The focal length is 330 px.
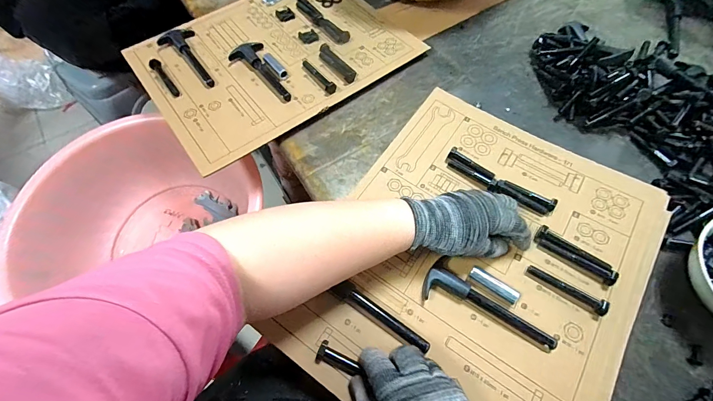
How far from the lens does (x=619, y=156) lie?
0.445m

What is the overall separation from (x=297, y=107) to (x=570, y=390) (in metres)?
0.440

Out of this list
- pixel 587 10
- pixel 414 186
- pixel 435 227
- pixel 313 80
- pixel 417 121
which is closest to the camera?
pixel 435 227

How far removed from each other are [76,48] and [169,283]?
35.03 inches

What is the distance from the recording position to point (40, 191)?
505 mm

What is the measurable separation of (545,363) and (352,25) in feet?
1.770

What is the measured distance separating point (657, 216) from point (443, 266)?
256 millimetres

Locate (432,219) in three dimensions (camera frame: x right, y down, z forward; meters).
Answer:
(0.069, 0.017, 0.302)

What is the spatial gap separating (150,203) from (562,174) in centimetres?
69.7

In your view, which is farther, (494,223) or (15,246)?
(15,246)

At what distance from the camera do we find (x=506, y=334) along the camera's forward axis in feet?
1.055

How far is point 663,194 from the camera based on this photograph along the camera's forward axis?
1.286 feet

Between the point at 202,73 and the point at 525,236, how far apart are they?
490 mm

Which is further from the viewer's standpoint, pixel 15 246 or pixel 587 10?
pixel 587 10

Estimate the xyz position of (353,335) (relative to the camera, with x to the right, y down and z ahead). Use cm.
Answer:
(-0.3, 13.1, 32.1)

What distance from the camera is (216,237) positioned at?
0.233m

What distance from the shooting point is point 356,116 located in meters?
0.471

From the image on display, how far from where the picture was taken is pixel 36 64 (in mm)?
1512

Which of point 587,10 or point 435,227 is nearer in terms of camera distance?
point 435,227

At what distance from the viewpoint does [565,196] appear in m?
0.392

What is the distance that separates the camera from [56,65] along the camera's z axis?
0.894 meters

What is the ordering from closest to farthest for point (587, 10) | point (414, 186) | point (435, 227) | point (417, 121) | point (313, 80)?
point (435, 227), point (414, 186), point (417, 121), point (313, 80), point (587, 10)

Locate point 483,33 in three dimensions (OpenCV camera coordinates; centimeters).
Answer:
(21.0, -27.6, 54.9)
